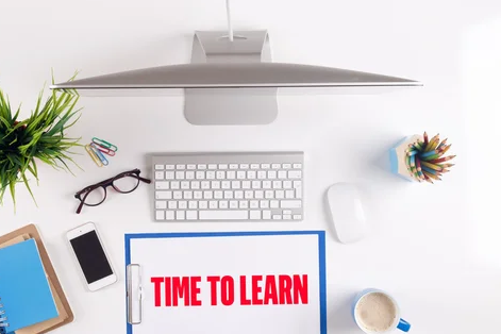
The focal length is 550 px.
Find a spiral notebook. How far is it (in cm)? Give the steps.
Position in the image: (13, 288)
Edge pixels: (0, 249), (27, 326)
Span in the image = √((27 − 0)² + (326 − 249)²) = 82 px
True span ≈ 14.7 cm
Distance from the camera = focal length × true span ÷ span in the image = 550 × 14.7 ÷ 82 = 98.6 cm
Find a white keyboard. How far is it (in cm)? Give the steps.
Position in the image: (228, 186)
Edge pixels: (153, 186), (302, 186)
Span in the image = 302 − 153 = 149 px
True span ≈ 27.0 cm
Distance from the camera = focal length × true span ÷ span in the image = 550 × 27.0 ÷ 149 = 99.7 cm
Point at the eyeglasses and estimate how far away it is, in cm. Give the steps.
Position in the image: (115, 182)
Edge pixels: (76, 198), (148, 179)
Span in the image = √((148 − 76)² + (198 − 179)²) = 74 px
True span ≈ 13.7 cm
Distance from the camera = focal length × true span ÷ span in the image = 550 × 13.7 ÷ 74 = 101.8 cm
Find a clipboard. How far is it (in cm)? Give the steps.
Position in the image: (219, 310)
Edge pixels: (128, 293), (323, 293)
Span in the image = 323 − 128 = 195 px
True span ≈ 35.9 cm
Distance from the camera = focal length × true span ÷ span in the image = 550 × 35.9 ÷ 195 = 101.3 cm
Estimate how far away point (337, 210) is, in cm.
98.7
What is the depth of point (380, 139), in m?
1.00
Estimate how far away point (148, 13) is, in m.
0.98
